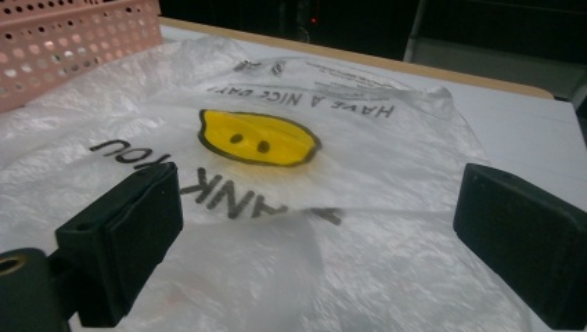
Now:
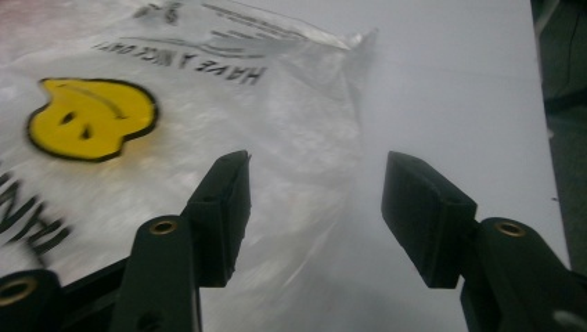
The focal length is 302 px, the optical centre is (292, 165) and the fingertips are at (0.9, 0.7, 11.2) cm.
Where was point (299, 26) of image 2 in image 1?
[391, 82]
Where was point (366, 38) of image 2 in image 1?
[442, 91]
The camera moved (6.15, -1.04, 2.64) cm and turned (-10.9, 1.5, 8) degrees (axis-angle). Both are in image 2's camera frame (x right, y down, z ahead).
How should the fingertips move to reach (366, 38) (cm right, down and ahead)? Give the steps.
Match in image 1: (442, 91)
Lens distortion: small
With the camera's turn undone = (442, 91) rotated by (10.9, -1.5, -8) degrees = (427, 6)
Disparity in x = 427 - 366 = 61 px
Pixels from centre = 427 - 292 = 135 px
Depth = (focal length * move right - pixels from centre * move ahead) / disparity = (302 * 6.15 - 135 * 2.64) / 61 = (1857.3 - 356.4) / 61 = 1500.9 / 61 = 24.6 cm
Right of the camera: about 6.0 cm
Down from the camera: about -10.5 cm
Offset = (right, down, depth) - fingertips = (6.0, -10.5, 24.6) - (0.9, 0.7, 11.2) = (5.1, -11.2, 13.4) cm
Would the fingertips close on that exact spot? no
